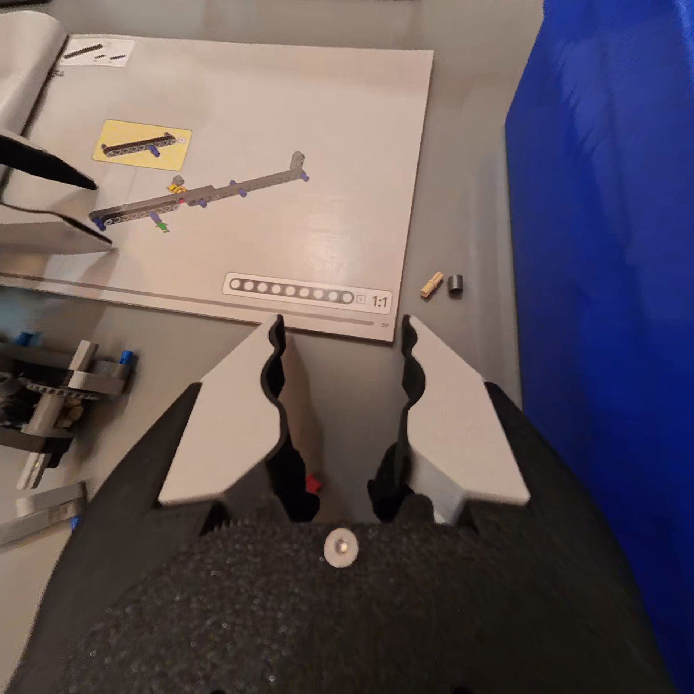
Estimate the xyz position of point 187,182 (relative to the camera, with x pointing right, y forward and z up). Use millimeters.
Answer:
(-100, 181, 102)

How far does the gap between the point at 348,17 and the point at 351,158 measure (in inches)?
4.60

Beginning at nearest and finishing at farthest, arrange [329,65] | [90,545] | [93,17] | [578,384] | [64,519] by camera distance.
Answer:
[90,545], [578,384], [64,519], [329,65], [93,17]

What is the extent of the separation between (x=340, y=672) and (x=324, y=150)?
217mm

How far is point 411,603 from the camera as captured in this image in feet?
0.142

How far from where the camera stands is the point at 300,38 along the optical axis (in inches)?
7.95

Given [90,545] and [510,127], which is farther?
[510,127]

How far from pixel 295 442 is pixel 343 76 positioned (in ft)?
0.757

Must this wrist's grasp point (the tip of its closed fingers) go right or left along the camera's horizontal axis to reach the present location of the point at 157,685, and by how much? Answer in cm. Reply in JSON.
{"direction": "left", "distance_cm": 2.3}

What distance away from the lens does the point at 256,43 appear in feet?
0.659

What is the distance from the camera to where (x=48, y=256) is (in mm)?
177

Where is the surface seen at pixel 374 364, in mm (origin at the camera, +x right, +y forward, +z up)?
(14, 154, -9)

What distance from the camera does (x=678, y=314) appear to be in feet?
0.212

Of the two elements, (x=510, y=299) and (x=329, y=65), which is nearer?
(x=510, y=299)

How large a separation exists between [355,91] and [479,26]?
0.096 m

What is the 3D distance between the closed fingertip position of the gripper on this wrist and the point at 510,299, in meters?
0.089

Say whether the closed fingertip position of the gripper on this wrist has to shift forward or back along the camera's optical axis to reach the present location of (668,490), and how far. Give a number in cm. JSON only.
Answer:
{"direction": "back", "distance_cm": 8.6}

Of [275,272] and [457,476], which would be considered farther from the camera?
[275,272]

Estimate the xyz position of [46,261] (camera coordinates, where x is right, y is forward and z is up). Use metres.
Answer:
(-0.182, 0.176, 0.051)

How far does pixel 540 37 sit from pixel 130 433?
0.914 ft

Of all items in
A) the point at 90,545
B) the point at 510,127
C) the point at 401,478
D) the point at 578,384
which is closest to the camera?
the point at 90,545

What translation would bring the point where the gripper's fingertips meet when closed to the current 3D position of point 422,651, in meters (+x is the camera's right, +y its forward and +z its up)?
(0.011, -0.113, -0.056)

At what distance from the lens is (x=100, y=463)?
0.504 ft

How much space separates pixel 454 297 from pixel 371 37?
19.2 centimetres

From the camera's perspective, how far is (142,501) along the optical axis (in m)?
0.060

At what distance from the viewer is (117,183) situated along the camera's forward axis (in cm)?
18.4

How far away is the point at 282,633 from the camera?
0.041 m
